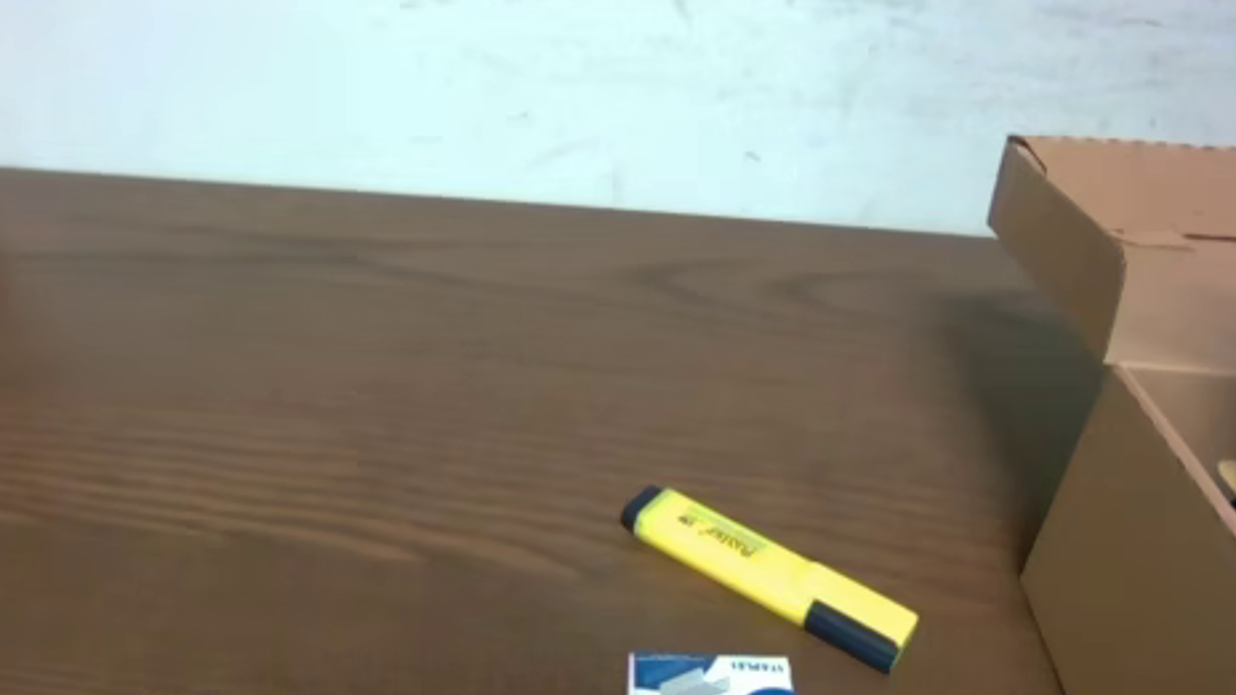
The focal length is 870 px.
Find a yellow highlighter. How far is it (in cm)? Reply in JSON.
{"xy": [816, 600], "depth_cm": 30.6}
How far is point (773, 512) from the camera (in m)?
0.363
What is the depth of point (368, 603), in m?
0.317
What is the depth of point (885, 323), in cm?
49.3
